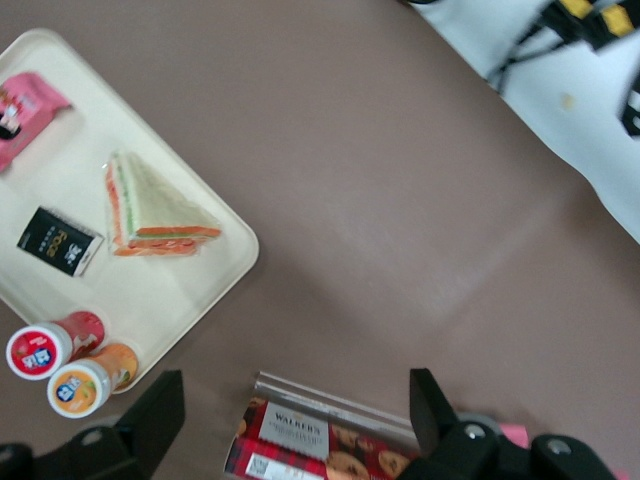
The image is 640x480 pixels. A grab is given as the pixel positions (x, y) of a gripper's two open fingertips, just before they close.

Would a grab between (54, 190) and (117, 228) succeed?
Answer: No

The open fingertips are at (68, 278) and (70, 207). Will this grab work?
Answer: Yes

